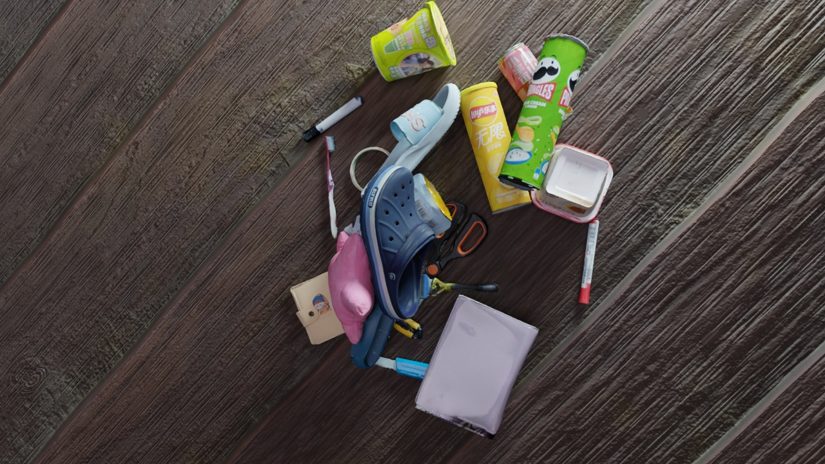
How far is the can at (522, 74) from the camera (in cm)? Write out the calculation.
Opposite edges: (513, 45), (565, 118)
Physical span across the view ~ 15.1 cm
Apparent span = sqrt((565 - 513)**2 + (118 - 45)**2) = 90 px
Focal length ~ 590 px
Distance = focal length * physical span / apparent span = 590 * 15.1 / 90 = 99.0 cm
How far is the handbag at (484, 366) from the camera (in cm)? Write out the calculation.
Opposite edges: (497, 310), (451, 423)
Physical span across the view ~ 20.1 cm
Apparent span = sqrt((497 - 451)**2 + (423 - 310)**2) = 122 px
Distance = focal length * physical span / apparent span = 590 * 20.1 / 122 = 97.2 cm
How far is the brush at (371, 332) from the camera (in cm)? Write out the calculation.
Opposite edges: (386, 315), (357, 367)
Physical span across the view ~ 10.2 cm
Apparent span = sqrt((386 - 357)**2 + (367 - 315)**2) = 60 px
Distance = focal length * physical span / apparent span = 590 * 10.2 / 60 = 100.3 cm
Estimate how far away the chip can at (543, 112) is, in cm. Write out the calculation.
Opposite edges: (569, 35), (518, 188)
Physical span across the view ~ 25.2 cm
Apparent span = sqrt((569 - 518)**2 + (188 - 35)**2) = 161 px
Distance = focal length * physical span / apparent span = 590 * 25.2 / 161 = 92.3 cm
